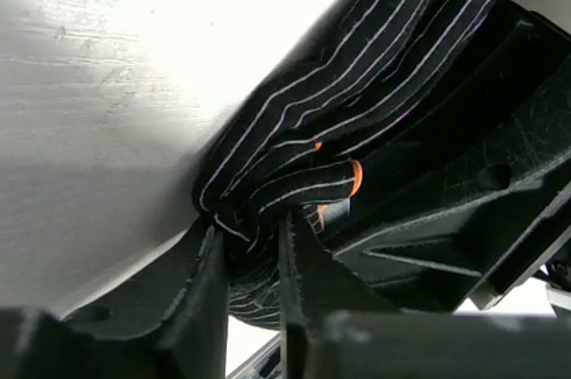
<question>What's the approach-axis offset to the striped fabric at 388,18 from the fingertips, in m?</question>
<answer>0.030 meters</answer>
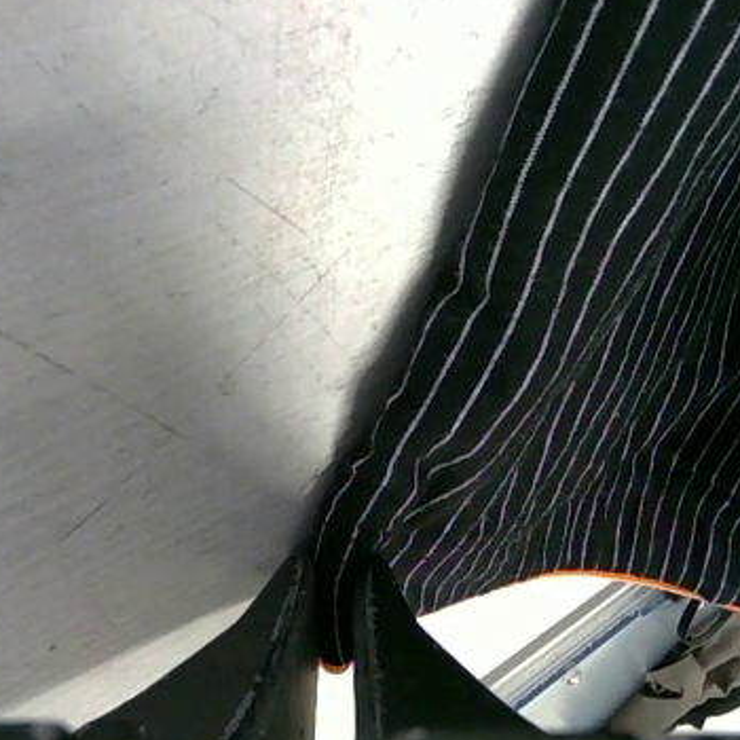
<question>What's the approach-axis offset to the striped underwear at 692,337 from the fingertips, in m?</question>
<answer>0.040 meters</answer>
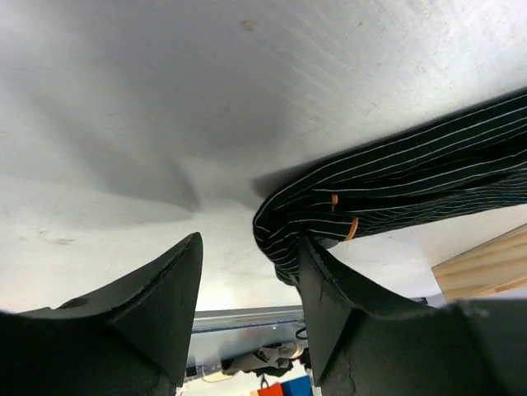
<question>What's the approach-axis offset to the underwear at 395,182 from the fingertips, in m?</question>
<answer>0.026 meters</answer>
